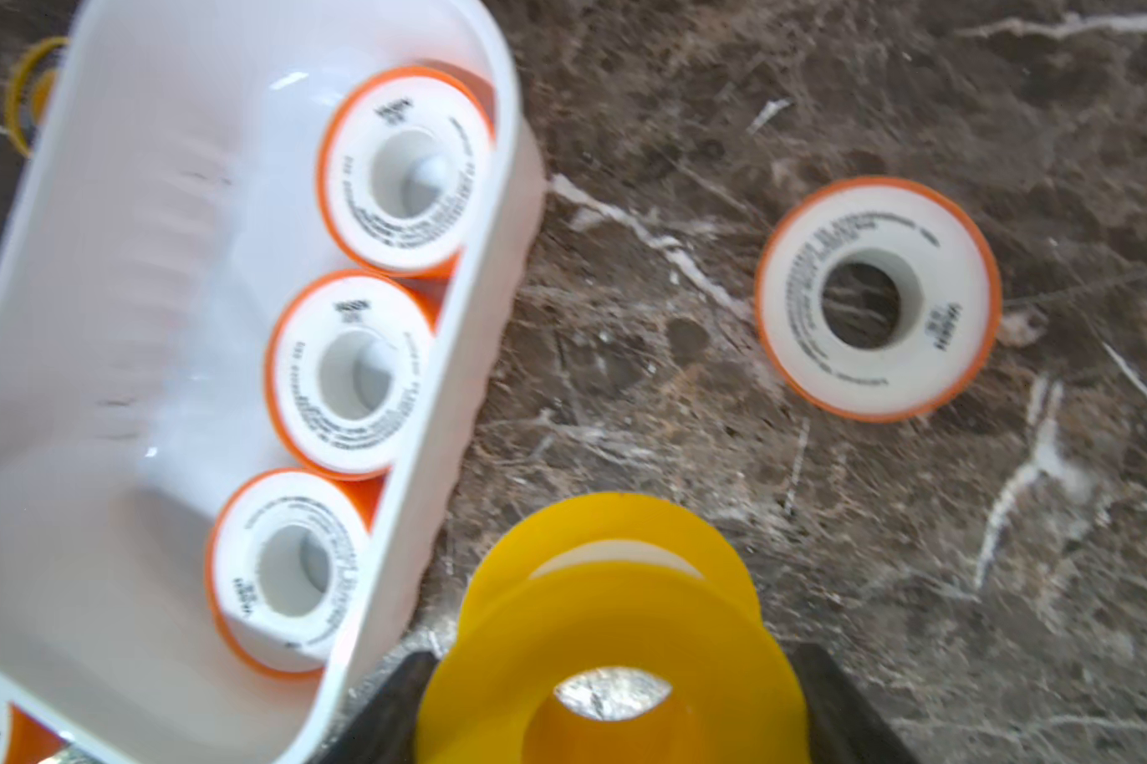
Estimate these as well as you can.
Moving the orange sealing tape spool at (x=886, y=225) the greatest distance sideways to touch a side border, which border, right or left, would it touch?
left
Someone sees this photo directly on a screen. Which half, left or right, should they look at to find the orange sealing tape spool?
right
